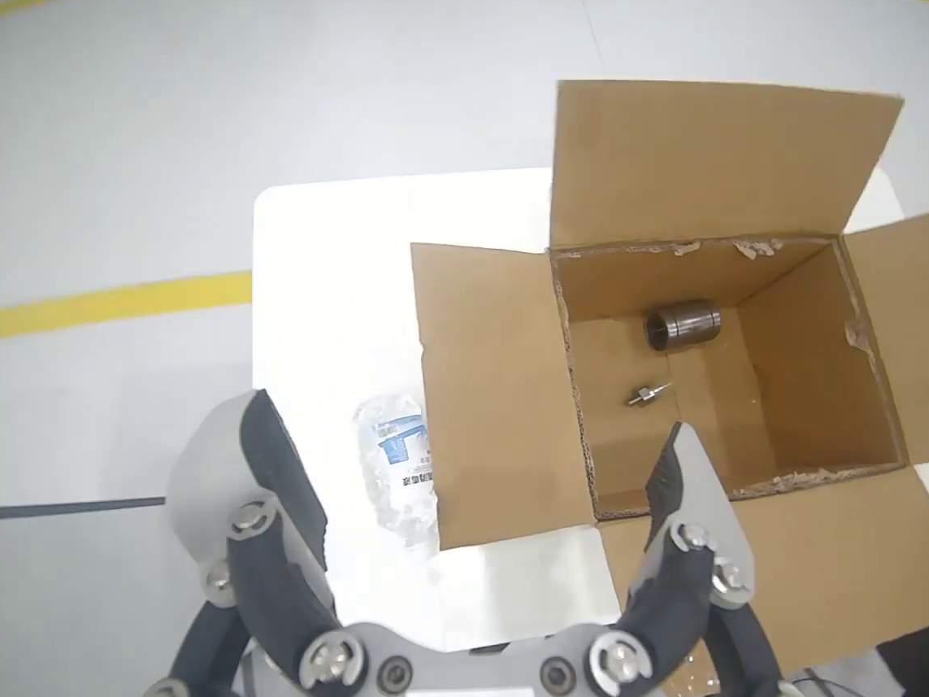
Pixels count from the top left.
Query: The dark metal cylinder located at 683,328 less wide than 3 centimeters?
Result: No.
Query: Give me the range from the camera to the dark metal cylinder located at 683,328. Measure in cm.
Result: 45 centimeters.
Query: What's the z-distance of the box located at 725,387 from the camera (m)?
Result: 0.49 meters.
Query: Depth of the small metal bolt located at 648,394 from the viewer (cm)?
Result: 46 centimeters.
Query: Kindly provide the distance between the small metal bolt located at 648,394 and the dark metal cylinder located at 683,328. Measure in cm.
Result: 9 centimeters.
